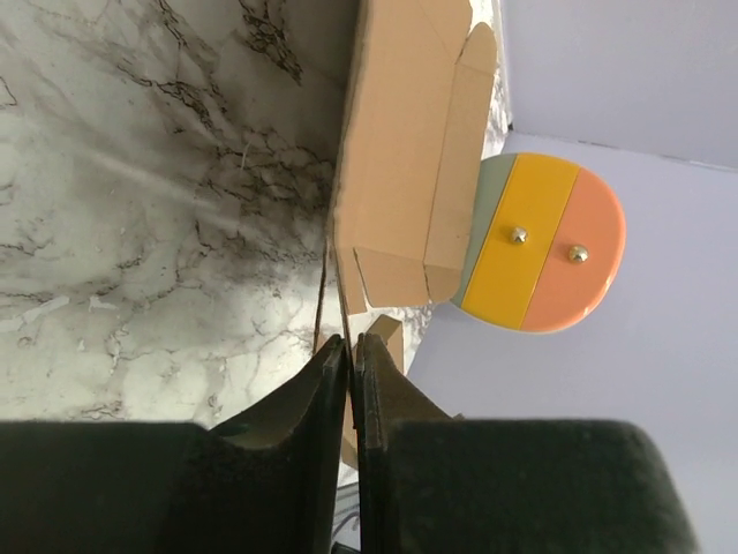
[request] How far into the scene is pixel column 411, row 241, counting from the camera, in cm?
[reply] 31.9 centimeters
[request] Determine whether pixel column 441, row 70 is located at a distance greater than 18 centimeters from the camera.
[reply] Yes
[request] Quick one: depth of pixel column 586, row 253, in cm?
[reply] 54.0 centimeters
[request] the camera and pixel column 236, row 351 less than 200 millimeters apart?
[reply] No
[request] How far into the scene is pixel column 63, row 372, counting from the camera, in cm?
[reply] 25.3 centimeters
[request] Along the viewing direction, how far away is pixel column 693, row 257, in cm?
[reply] 75.3 centimeters
